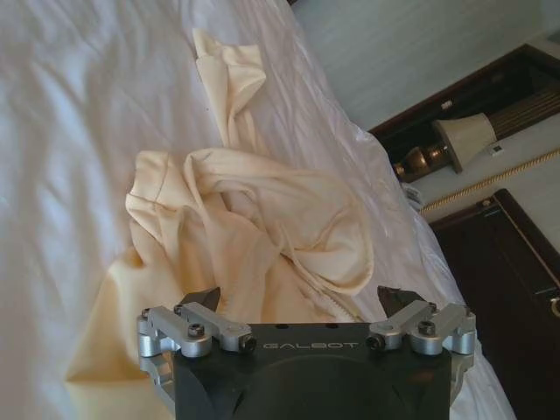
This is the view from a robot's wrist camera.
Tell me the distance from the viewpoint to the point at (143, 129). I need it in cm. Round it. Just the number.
30
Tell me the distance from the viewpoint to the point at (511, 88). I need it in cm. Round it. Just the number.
330
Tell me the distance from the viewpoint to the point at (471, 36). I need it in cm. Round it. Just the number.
323
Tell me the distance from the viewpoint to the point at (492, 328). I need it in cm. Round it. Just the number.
174
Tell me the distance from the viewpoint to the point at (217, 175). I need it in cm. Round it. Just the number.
32
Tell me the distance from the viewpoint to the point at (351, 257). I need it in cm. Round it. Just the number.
36
